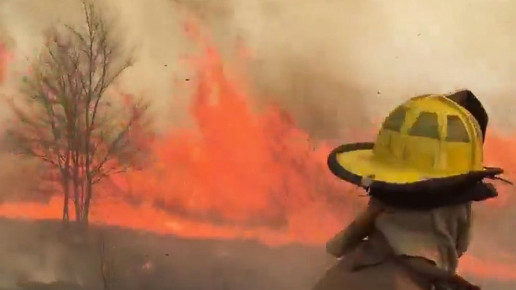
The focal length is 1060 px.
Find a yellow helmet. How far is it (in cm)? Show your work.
Location: (420, 145)
Opposite edges: (331, 170), (486, 124)
Span in pixels = √((486 - 331)² + (170 - 124)²) = 162 px
Actual span ≈ 32.3 cm
Depth = focal length × actual span / span in pixels = 1060 × 32.3 / 162 = 211.3 cm
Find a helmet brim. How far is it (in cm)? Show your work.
Location: (402, 178)
Opposite edges: (327, 164), (494, 195)
Span in pixels = √((494 - 327)² + (195 - 164)²) = 170 px
Actual span ≈ 33.7 cm
Depth = focal length × actual span / span in pixels = 1060 × 33.7 / 170 = 210.1 cm
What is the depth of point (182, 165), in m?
2.92
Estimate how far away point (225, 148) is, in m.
2.91
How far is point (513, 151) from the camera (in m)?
2.80
